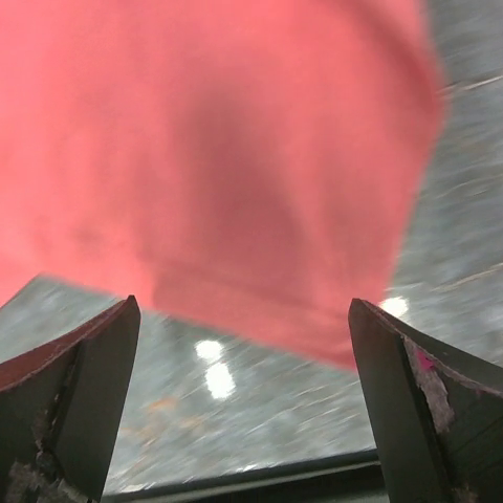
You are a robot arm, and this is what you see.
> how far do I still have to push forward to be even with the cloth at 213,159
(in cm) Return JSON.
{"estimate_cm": 5.2}
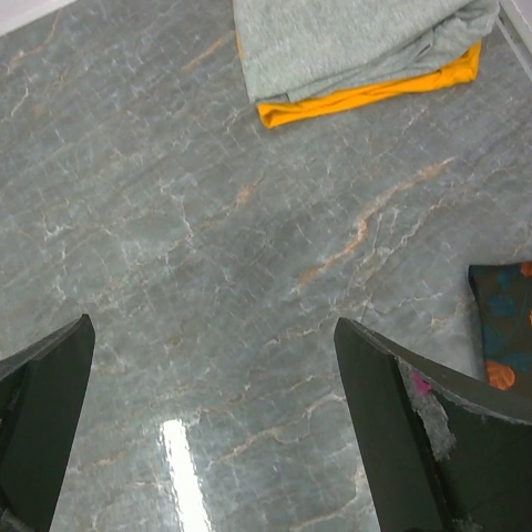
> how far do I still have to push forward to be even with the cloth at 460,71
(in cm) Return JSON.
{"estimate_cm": 29.2}
